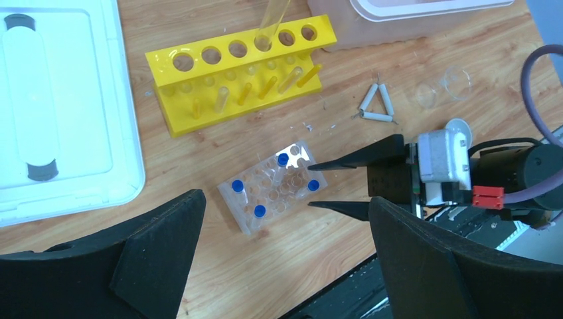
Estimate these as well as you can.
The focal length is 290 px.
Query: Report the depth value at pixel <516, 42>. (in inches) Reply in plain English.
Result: From the viewpoint of this photo, pixel <516, 42> is 24.3 inches away.
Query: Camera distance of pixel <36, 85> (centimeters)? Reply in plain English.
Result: The depth of pixel <36, 85> is 34.0 centimeters.
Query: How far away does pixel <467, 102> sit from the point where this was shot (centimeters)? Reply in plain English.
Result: Pixel <467, 102> has a depth from the camera of 55.3 centimeters.
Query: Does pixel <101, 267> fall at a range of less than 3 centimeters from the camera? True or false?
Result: false
